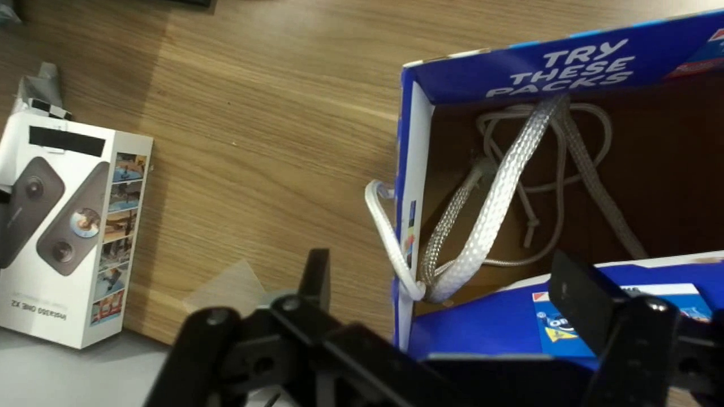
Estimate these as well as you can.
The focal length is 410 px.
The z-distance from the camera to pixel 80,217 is 435 mm.
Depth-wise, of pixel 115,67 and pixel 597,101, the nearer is pixel 597,101.
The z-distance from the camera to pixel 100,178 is 430 mm.
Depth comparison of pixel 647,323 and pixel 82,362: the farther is pixel 82,362.
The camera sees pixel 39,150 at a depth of 439 mm.
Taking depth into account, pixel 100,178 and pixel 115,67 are 141 mm apart.
